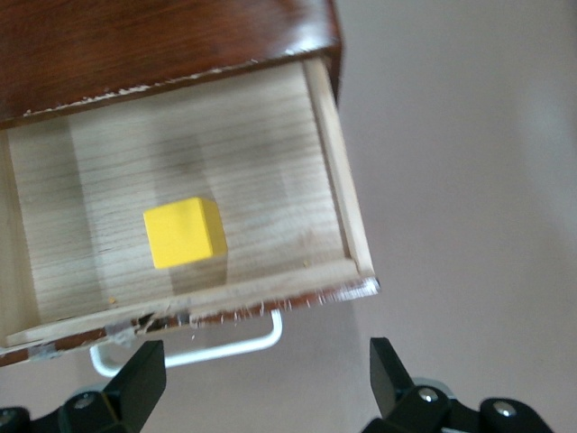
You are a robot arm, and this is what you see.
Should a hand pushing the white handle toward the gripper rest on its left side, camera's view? Yes.
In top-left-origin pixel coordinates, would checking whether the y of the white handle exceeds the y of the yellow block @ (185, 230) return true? Yes.
